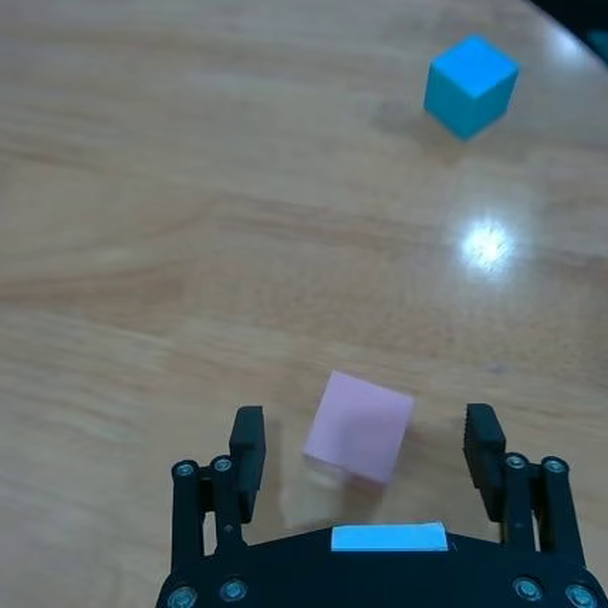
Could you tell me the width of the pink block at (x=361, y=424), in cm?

2.9 centimeters

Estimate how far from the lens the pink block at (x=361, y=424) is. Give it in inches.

7.2 inches

